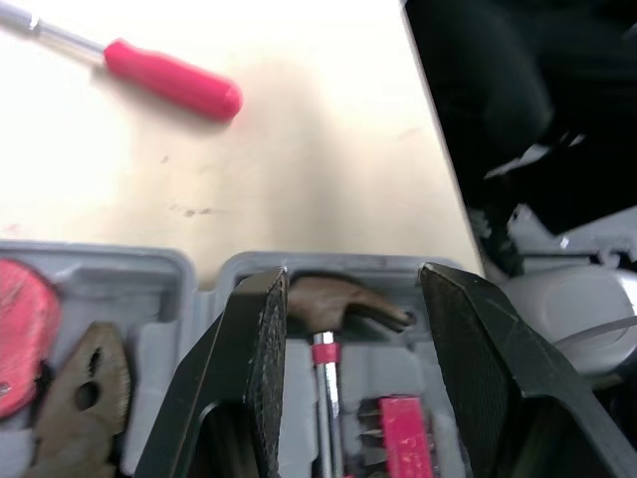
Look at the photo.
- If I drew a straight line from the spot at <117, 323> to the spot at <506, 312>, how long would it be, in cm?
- 15 cm
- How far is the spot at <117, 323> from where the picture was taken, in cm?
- 16 cm
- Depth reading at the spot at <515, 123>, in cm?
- 53 cm
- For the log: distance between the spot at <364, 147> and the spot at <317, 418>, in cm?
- 16 cm
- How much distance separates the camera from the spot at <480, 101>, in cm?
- 56 cm
